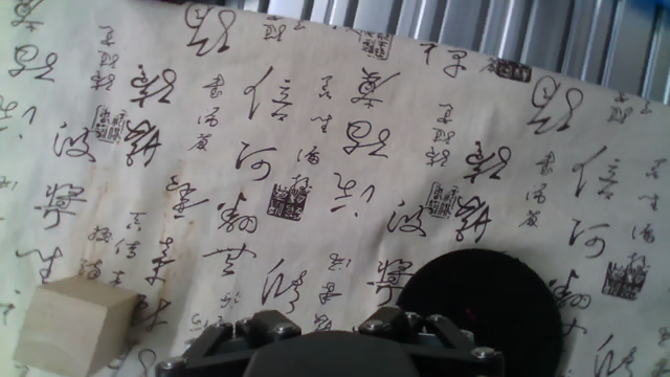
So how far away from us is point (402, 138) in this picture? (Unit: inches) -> That's 16.2 inches.
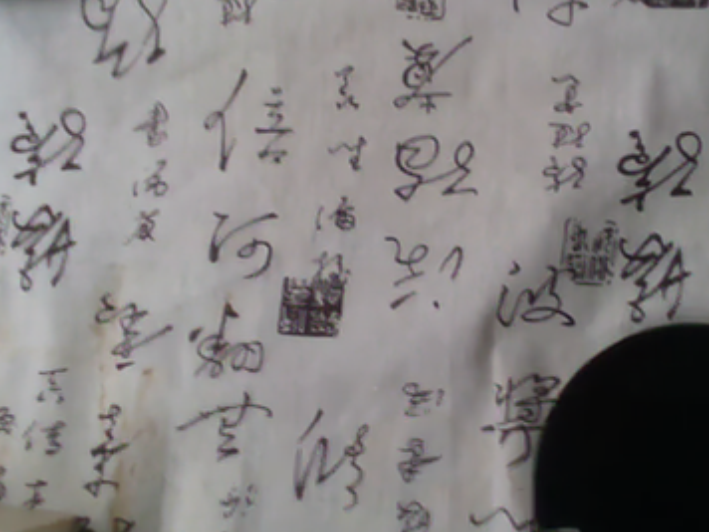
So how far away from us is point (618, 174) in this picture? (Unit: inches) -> That's 16.0 inches.
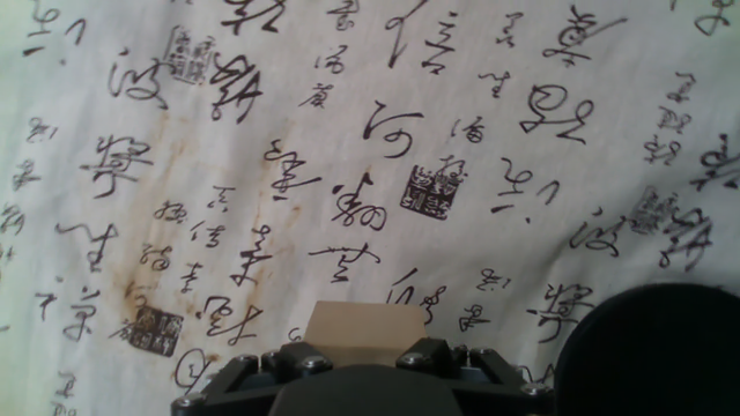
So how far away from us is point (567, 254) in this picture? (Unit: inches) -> That's 13.2 inches.
